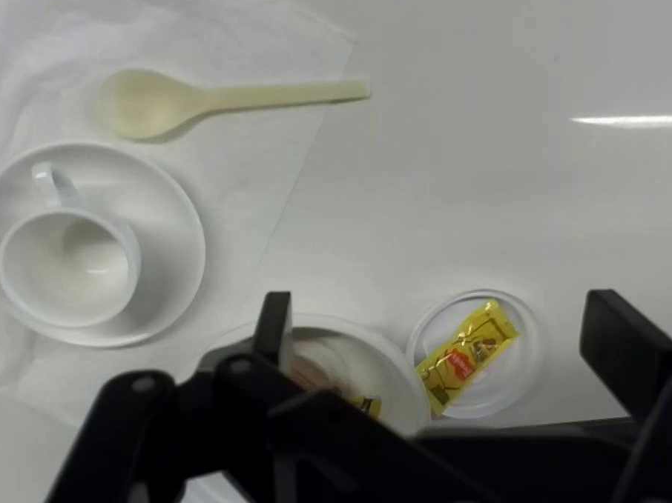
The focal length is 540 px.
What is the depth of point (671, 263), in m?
0.36
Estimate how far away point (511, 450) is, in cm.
9.2
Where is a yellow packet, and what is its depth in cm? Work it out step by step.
Position in the image: (484, 335)
Edge pixels: (448, 340), (479, 371)
Size in pixels = sqrt((479 - 448)**2 + (371 - 340)**2) = 44 px
True size ~ 3.0 cm
Distance from the camera = focal length * true size / size in pixels = 540 * 3.0 / 44 = 36.8 cm
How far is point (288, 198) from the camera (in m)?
0.32
